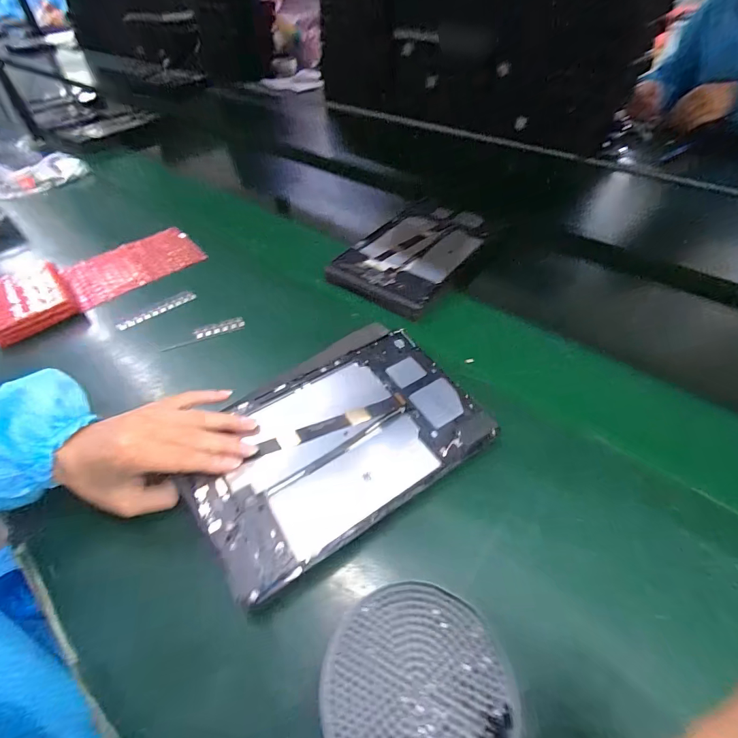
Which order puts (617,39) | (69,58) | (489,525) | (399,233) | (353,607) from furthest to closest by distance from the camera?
(69,58) > (617,39) > (399,233) > (489,525) > (353,607)

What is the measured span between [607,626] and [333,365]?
0.29 meters

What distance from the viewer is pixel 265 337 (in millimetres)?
475

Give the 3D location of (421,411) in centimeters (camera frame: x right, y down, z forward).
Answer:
(4.7, 3.8, 34.5)

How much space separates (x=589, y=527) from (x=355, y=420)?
205mm

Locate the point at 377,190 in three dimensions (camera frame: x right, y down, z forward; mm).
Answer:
(16, -343, 737)

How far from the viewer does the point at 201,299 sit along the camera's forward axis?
0.51m

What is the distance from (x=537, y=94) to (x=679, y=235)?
1.376 ft

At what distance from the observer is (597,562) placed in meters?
0.28

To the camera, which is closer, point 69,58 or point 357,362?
point 357,362

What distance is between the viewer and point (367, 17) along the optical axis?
0.97 metres

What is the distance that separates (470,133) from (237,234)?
616mm

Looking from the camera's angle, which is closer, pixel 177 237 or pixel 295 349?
pixel 295 349

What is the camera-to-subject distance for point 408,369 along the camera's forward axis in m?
0.38

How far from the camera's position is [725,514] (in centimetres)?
30.6

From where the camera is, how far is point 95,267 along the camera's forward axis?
560 millimetres

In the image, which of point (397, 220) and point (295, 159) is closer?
point (397, 220)

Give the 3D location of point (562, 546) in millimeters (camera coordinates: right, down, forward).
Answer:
(149, 136, 294)

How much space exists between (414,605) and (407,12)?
1405 millimetres

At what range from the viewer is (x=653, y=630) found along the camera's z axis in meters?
0.26

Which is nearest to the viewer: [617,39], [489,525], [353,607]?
[353,607]

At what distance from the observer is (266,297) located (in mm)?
511

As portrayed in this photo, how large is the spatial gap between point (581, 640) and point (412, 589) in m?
0.12
